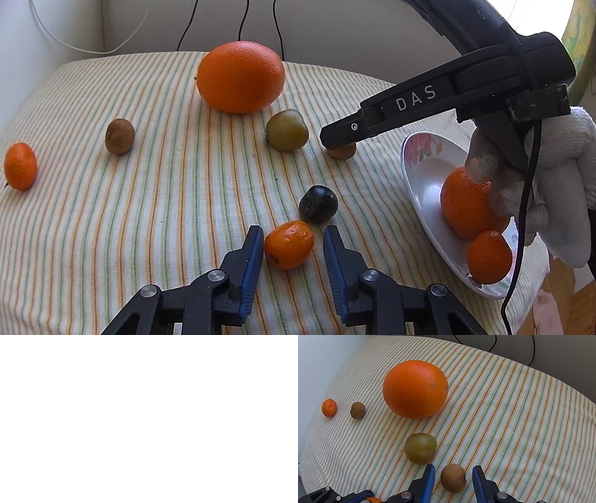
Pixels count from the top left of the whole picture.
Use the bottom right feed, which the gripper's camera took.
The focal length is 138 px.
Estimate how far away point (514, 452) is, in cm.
13.5
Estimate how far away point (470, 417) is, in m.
0.155
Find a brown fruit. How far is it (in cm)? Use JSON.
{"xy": [453, 478], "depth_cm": 12.0}
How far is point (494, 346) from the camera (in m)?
0.304
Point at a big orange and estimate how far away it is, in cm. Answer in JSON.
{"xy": [415, 389], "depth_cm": 11.8}
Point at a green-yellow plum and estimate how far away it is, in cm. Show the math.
Location: (420, 448)
Endpoints: (404, 446), (436, 451)
Size in pixels = sqrt((436 - 404)^2 + (451 - 446)^2) = 32 px
Actual size ≈ 3.2 cm
Depth = focal length * actual size / size in pixels = 138 * 3.2 / 32 = 13.8 cm
